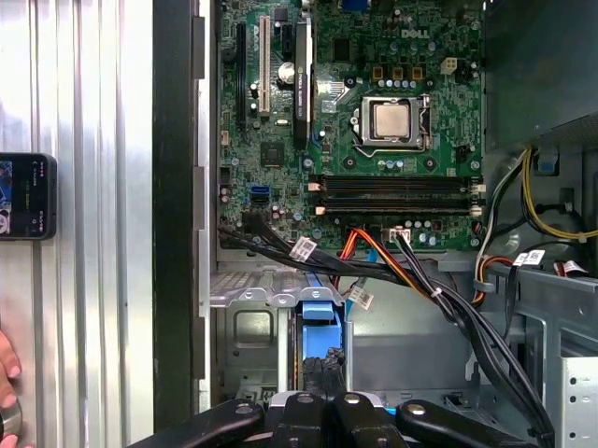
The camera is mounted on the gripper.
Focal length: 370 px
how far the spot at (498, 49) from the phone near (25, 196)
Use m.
0.449 m

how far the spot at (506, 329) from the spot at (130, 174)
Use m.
0.350 m

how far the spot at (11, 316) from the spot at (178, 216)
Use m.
0.285 m

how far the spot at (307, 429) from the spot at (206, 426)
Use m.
0.027 m

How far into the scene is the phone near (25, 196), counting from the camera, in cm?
33.2 cm

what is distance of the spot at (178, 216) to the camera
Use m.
0.179 m

